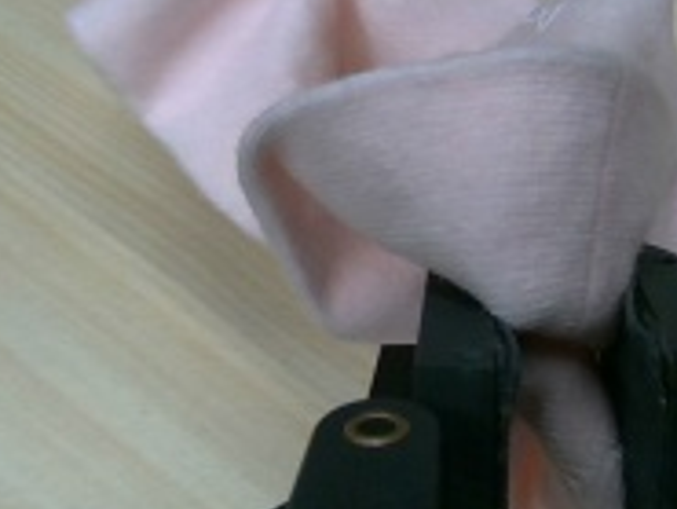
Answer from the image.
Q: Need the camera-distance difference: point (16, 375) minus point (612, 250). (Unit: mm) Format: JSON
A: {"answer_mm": 96}
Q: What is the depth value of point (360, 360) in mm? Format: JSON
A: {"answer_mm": 166}
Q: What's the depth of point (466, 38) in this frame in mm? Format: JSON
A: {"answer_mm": 140}
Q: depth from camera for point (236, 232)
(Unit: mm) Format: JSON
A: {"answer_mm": 182}
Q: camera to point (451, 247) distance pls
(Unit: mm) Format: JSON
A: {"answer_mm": 88}
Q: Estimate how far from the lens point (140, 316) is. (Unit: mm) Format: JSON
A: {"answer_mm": 180}
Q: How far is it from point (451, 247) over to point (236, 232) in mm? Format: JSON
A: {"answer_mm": 100}
